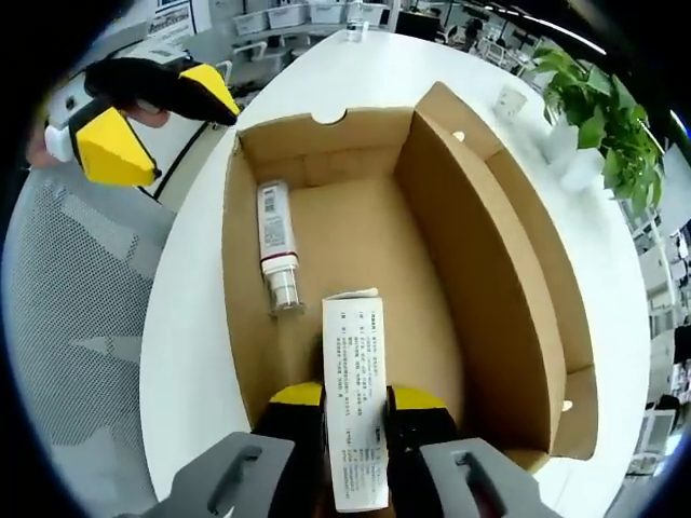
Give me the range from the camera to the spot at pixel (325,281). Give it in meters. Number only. 0.187
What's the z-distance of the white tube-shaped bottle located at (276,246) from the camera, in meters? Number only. 0.166
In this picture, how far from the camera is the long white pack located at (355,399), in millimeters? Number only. 89
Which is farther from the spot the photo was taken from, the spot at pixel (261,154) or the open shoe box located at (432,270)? open shoe box located at (432,270)
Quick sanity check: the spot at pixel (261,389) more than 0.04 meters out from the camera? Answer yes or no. Yes.
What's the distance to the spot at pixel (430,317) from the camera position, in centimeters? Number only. 18.5
